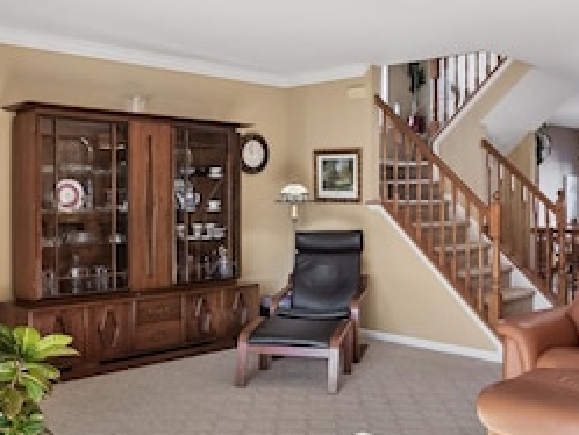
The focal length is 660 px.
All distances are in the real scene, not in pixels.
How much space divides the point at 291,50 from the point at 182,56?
3.18 feet

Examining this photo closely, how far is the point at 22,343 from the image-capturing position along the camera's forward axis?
2.53 meters

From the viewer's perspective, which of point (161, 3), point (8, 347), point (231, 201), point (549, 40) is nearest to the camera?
point (8, 347)

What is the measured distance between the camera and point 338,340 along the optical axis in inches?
172

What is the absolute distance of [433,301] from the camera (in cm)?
545

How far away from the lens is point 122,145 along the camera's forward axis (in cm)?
507

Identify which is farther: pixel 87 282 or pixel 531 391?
pixel 87 282

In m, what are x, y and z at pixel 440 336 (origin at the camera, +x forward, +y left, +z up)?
(5.42, -1.27, -0.98)

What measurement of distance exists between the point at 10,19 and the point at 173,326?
2.48 metres

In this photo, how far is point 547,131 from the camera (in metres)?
10.3

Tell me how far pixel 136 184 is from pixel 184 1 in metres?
1.64

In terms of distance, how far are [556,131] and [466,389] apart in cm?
757

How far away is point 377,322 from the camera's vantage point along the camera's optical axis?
5875mm

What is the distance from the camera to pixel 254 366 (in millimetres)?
5023

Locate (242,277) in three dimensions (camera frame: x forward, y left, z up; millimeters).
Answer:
(6256, 416, -564)

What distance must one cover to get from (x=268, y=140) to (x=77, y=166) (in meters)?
1.98

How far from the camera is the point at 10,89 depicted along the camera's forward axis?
15.7 ft

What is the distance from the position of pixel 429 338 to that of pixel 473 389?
1205 mm

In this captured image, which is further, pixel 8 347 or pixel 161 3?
pixel 161 3

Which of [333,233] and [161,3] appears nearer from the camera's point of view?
[161,3]

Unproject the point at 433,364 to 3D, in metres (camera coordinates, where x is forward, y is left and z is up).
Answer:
(4.97, -1.11, -1.11)

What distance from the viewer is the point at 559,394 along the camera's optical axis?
2791 mm

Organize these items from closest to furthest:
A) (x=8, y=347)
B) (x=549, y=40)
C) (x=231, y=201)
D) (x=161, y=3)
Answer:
(x=8, y=347) < (x=161, y=3) < (x=549, y=40) < (x=231, y=201)
